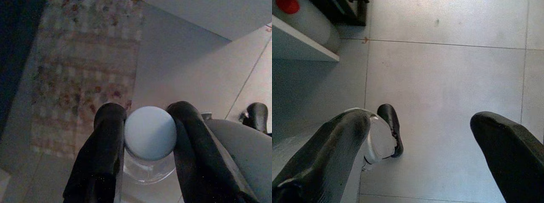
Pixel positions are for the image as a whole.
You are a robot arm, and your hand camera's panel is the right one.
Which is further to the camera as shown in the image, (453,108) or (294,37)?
(453,108)

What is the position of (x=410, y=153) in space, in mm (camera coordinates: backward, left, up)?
(-642, -16, -199)

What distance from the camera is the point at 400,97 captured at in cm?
63.9

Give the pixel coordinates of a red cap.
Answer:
(288,5)

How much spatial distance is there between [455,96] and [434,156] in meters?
0.238

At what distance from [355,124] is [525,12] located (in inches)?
31.30

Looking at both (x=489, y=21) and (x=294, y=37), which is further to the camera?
(x=489, y=21)

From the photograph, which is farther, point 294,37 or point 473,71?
point 473,71

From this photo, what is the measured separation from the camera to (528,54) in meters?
0.631

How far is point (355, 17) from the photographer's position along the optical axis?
0.582 meters

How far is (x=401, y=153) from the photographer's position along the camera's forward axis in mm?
627

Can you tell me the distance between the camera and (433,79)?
24.99 inches

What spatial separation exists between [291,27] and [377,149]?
1.121 ft

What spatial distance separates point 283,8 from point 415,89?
43.4cm

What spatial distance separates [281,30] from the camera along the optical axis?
1.188 feet

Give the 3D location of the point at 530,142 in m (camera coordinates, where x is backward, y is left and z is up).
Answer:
(-0.066, -0.048, -0.016)

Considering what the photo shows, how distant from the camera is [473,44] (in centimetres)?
63.0

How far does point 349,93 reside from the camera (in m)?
0.641
